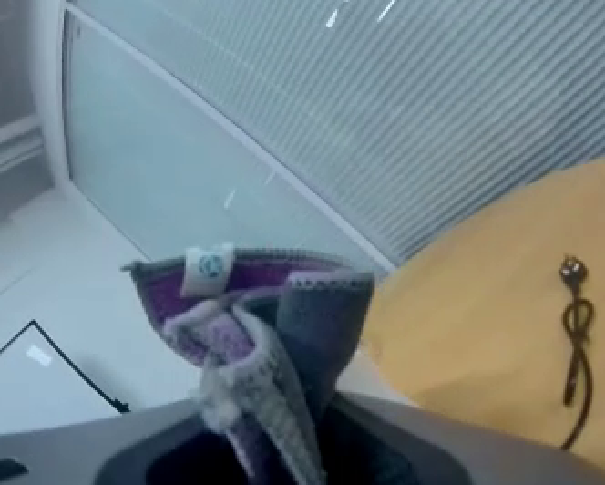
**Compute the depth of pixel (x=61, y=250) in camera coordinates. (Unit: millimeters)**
About 1413 millimeters.

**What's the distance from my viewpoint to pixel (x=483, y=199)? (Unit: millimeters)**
Its depth is about 577 millimeters.

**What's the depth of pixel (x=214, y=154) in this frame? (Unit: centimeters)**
About 85.7 centimeters.

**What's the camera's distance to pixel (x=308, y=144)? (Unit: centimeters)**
That's 70.8 centimeters.

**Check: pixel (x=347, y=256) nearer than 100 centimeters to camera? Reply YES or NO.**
YES

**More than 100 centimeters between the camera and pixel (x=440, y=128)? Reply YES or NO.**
NO

